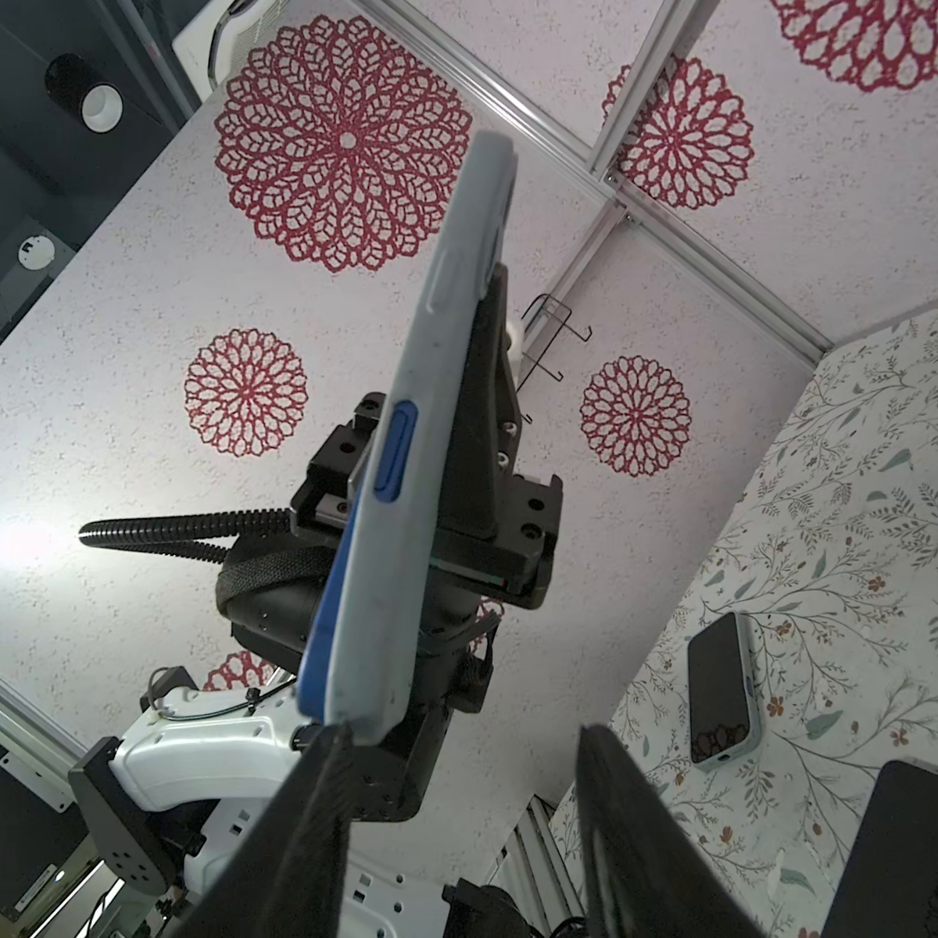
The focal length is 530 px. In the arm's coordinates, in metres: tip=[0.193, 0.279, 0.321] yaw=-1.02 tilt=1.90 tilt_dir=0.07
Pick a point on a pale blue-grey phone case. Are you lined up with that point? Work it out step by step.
Pale blue-grey phone case: pixel (435, 389)
Going straight down, the gripper lands at: (461, 755)
Gap right in the picture: about 0.050 m (as if seen from straight overhead; perspective puts the point's pixel left of the landing spot)
Gap up in the picture: about 0.016 m
Picture right, in the arm's axes = (cos(yaw), sin(yaw)) = (cos(-1.02), sin(-1.02)) = (0.523, -0.852)
Picture up, in the arm's axes = (-sin(yaw), cos(yaw)) = (0.852, 0.523)
Move = gap right * picture right + gap up * picture up = 0.050 * (0.523, -0.852) + 0.016 * (0.852, 0.523) = (0.040, -0.034) m
New position = tip + move = (0.193, 0.279) + (0.040, -0.034) = (0.233, 0.245) m
Distance to move = sqrt(0.040^2 + (-0.034)^2) = 0.052 m
Lined up (within 0.02 m)? 0.052 >= 0.02, so no
